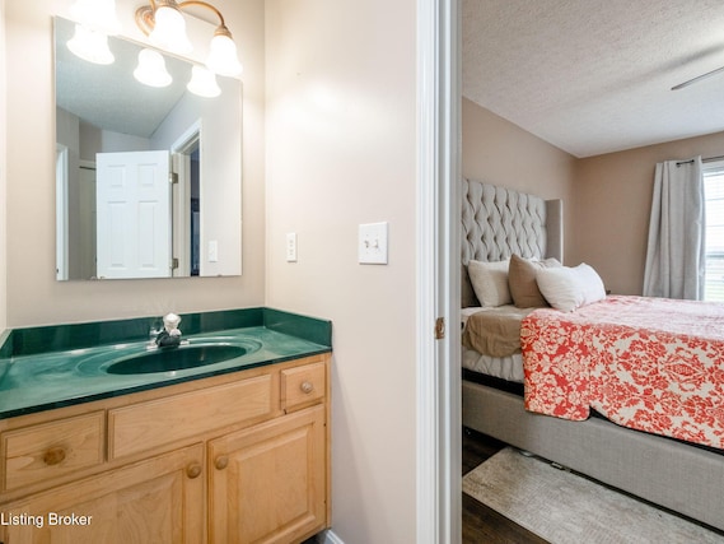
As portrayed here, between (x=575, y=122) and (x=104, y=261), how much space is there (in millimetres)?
4101

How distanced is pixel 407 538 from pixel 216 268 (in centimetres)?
125

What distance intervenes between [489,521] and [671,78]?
3373 millimetres

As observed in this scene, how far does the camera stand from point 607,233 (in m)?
4.48

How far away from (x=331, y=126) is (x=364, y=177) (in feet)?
0.92

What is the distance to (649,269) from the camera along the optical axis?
160 inches

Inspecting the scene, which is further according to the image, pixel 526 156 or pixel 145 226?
pixel 526 156

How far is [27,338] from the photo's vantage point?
110 cm

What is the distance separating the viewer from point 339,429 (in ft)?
4.14

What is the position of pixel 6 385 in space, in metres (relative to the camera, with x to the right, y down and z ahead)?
(-0.91, 0.29, 0.86)

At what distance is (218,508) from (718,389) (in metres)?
1.96

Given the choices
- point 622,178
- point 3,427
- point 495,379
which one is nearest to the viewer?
point 3,427

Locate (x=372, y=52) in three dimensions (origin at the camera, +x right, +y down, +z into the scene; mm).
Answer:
(33, -705, 1097)

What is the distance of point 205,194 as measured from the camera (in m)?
1.50

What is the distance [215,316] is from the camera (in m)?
1.52

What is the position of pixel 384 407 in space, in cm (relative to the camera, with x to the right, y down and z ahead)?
(7, 43, 109)

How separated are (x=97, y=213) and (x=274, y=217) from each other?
0.68 meters

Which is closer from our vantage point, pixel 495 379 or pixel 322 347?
pixel 322 347

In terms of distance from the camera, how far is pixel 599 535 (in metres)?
1.41

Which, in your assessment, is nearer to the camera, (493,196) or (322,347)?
(322,347)

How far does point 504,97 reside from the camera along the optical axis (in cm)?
293

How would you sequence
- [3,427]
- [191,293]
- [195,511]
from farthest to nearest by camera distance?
[191,293]
[195,511]
[3,427]

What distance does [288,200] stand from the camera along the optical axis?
1516mm
